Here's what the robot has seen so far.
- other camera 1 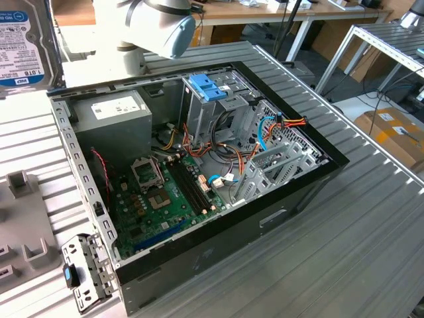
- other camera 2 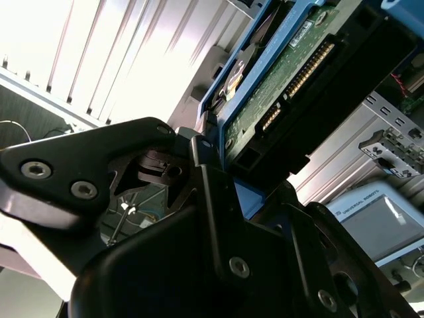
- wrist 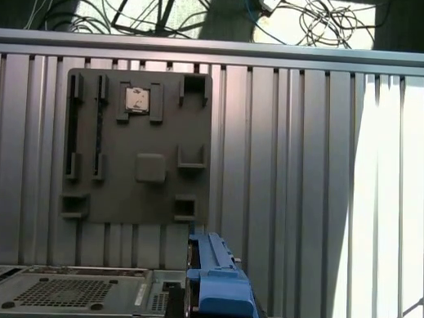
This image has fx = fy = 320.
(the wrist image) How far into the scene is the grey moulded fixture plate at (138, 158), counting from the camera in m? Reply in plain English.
Maybe 0.322 metres.

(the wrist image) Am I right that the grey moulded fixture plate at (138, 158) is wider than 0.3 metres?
no

